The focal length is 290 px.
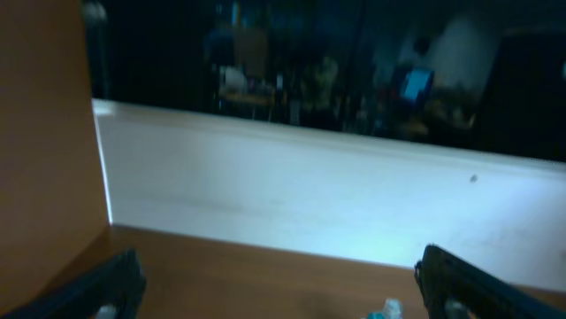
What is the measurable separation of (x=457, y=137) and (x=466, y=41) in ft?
0.785

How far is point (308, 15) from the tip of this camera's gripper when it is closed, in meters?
0.680

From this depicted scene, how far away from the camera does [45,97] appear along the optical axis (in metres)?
0.603

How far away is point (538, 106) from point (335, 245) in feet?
2.108

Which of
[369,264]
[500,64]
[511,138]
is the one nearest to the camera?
[500,64]

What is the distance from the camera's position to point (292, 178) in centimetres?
81.2

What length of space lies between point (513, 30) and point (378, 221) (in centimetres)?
57.2

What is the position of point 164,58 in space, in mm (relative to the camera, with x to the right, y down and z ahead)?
(-302, -257, 720)

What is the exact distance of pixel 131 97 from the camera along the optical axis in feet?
2.512

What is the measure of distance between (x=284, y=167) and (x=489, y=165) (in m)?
0.552

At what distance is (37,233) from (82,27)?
487 millimetres

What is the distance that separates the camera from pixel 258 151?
78.7 centimetres

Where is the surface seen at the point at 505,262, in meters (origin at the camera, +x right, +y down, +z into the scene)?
(0.687, 0.317, 0.880)

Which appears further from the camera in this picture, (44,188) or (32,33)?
(44,188)

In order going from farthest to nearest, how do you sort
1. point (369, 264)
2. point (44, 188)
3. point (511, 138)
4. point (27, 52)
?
1. point (369, 264)
2. point (511, 138)
3. point (44, 188)
4. point (27, 52)

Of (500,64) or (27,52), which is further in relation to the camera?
(500,64)

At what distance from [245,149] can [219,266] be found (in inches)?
13.41

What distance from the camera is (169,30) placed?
0.694 metres

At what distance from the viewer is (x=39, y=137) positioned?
1.976 feet

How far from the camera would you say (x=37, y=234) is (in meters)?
0.631

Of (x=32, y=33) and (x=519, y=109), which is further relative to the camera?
(x=519, y=109)

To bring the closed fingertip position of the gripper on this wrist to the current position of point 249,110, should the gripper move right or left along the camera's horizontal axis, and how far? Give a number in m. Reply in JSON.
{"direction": "left", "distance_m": 0.089}

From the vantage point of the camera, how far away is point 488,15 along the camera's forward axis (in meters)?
0.637

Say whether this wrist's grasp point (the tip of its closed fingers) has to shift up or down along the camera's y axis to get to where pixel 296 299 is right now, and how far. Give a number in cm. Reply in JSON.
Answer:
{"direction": "down", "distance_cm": 32.8}

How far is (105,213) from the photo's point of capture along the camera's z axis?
0.871 metres

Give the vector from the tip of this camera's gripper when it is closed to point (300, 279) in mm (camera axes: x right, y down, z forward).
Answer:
(47, 302, 713)

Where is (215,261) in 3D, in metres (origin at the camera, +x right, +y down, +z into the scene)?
(-0.198, 0.292, 0.826)
